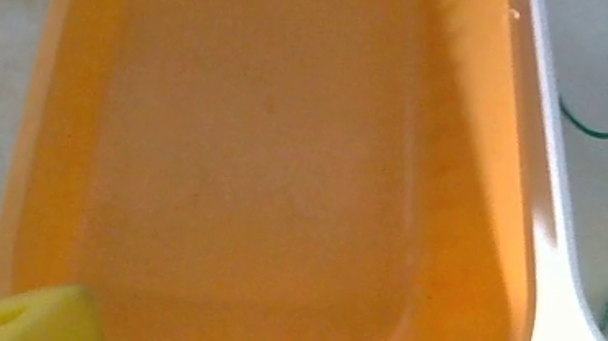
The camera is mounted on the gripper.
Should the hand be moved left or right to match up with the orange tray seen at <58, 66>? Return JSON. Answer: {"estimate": "left"}
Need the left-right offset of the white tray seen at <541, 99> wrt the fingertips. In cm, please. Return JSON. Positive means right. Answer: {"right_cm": 6.8}
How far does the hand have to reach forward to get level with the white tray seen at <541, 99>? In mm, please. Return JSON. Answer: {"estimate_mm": 150}
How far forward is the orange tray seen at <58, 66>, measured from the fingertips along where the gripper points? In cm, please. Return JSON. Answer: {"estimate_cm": 9.8}
